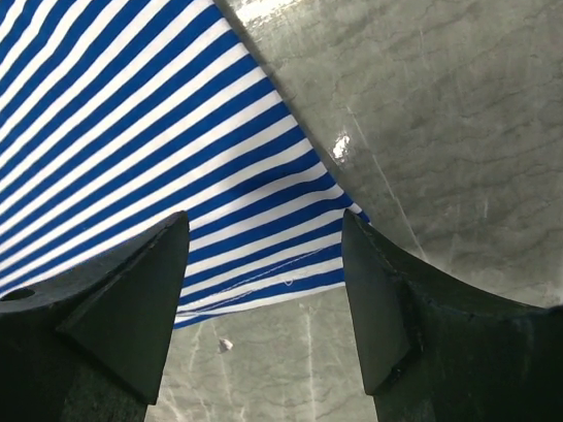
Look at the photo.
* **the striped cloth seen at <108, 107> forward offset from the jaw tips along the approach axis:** 50 millimetres
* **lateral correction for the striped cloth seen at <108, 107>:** left
